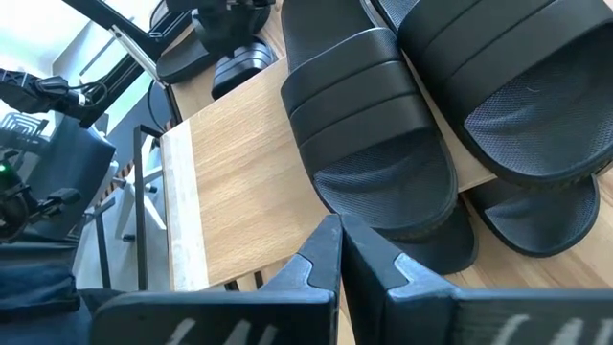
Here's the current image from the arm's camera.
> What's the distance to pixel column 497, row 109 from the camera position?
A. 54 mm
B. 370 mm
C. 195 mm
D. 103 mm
C
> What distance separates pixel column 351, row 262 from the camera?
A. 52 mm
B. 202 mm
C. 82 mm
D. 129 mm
C
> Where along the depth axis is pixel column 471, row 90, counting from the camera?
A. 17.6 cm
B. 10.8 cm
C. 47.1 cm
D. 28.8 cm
A
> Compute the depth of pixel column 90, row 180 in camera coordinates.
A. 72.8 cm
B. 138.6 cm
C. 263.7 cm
B
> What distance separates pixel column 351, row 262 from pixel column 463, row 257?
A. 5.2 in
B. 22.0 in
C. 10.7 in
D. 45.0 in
C
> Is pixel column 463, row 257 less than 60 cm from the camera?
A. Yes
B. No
A
